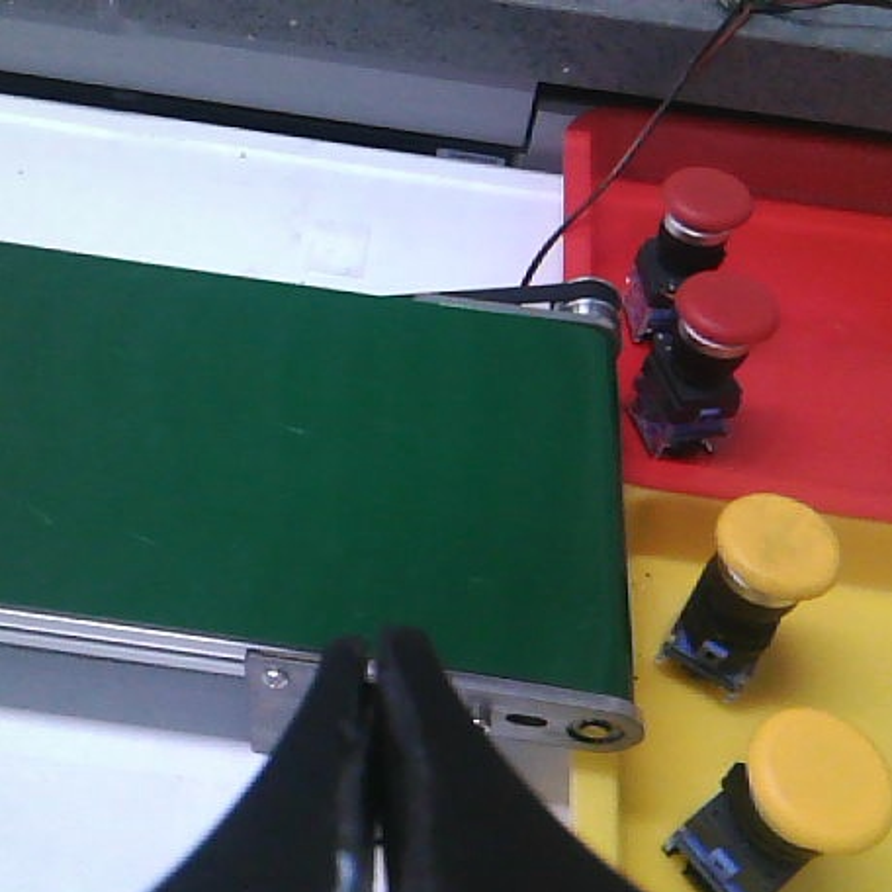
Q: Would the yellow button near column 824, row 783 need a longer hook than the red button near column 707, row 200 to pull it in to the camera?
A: No
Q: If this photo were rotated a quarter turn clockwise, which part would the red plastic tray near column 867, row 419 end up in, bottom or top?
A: Bottom
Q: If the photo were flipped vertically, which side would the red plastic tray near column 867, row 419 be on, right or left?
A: Right
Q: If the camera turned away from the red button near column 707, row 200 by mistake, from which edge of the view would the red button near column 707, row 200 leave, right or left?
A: Right
